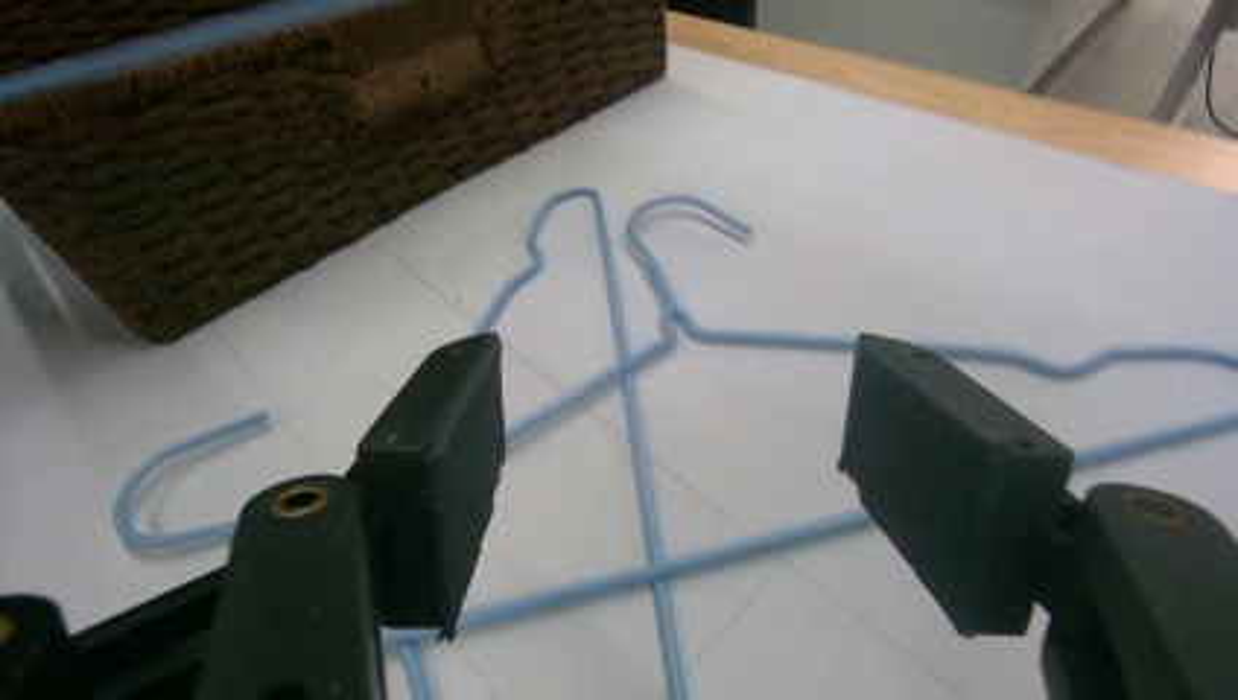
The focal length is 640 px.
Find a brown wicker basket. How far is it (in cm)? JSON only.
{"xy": [194, 170], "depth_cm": 28.6}
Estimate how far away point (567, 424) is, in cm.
25.6
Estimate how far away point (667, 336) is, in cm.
27.9
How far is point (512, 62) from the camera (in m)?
0.376
